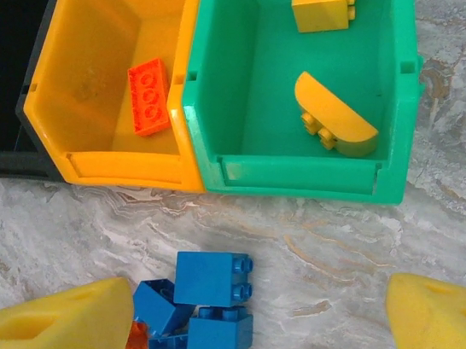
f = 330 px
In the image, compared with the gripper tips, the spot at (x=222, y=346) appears lower.
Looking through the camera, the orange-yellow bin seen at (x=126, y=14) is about 30 cm away.
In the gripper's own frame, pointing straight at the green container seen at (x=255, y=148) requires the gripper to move down.
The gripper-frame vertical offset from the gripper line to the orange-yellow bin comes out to 7 cm up.
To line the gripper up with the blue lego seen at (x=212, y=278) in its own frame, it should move 3 cm to the left and 8 cm down.
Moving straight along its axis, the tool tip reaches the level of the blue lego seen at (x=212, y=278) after 9 cm.
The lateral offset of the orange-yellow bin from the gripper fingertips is 12 cm to the left.
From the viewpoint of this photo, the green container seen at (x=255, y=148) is 25 cm away.
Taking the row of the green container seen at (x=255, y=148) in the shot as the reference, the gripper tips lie below it.
